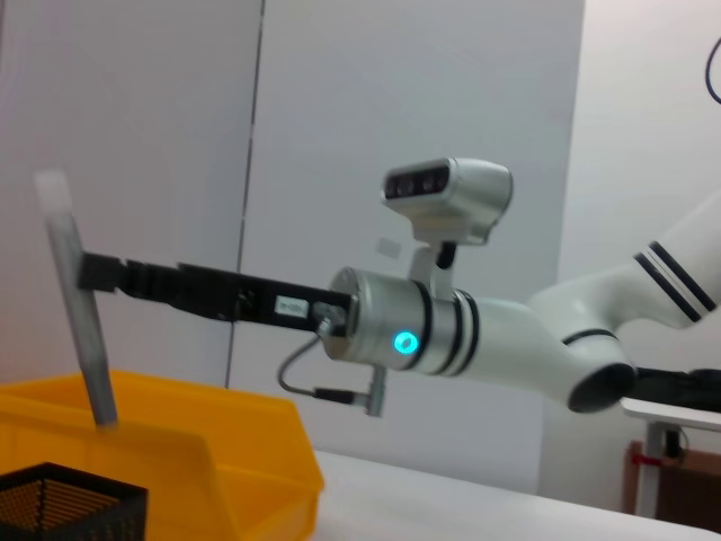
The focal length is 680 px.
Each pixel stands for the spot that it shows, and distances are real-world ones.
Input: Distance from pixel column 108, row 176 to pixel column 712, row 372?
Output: 198.7 cm
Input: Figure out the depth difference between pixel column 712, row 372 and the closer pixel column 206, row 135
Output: 127.9 cm
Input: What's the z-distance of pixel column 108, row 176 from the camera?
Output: 65.6 cm
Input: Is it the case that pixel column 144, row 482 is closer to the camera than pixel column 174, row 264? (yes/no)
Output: yes
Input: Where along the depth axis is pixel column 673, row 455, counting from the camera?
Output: 209.9 cm
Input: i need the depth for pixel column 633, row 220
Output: 256.0 cm
